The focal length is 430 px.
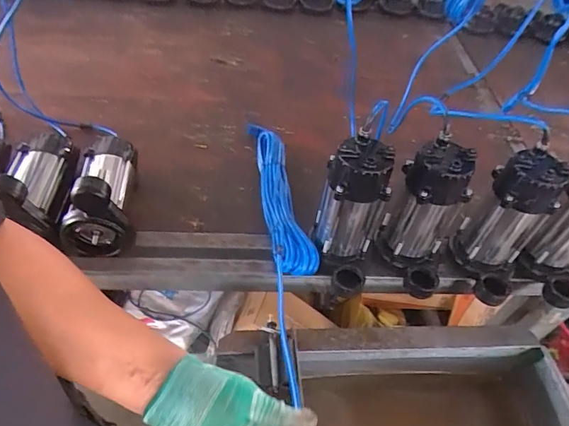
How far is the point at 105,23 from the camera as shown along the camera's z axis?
139.5 cm

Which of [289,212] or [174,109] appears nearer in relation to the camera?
[289,212]

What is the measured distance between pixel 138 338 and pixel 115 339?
0.020 m

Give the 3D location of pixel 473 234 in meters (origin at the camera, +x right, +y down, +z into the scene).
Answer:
(0.339, 0.041, 0.789)

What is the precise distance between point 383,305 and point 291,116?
741mm

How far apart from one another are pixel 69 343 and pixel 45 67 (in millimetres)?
1377

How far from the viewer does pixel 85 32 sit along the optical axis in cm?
142.3

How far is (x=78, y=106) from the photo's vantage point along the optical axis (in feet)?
4.832

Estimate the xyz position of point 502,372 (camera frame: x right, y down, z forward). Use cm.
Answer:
(40.8, 30.1, 79.9)

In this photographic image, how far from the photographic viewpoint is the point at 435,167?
0.656 meters

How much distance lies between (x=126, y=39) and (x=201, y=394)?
1.304 meters

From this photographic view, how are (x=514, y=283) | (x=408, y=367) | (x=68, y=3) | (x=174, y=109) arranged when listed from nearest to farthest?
(x=408, y=367)
(x=514, y=283)
(x=174, y=109)
(x=68, y=3)

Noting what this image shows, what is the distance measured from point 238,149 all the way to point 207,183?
13.1cm

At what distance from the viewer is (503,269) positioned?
0.780 meters

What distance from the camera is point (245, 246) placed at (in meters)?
0.800

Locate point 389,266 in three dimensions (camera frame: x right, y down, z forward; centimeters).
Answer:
(18.9, 9.9, 78.3)

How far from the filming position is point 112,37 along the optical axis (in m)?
1.397

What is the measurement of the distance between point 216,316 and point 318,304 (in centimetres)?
36.1

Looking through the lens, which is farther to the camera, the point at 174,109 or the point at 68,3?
the point at 68,3

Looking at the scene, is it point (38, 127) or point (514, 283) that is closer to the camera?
point (514, 283)

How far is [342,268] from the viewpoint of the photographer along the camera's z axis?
760mm

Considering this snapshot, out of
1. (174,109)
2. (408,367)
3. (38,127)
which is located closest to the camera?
(408,367)

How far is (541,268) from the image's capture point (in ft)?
2.643
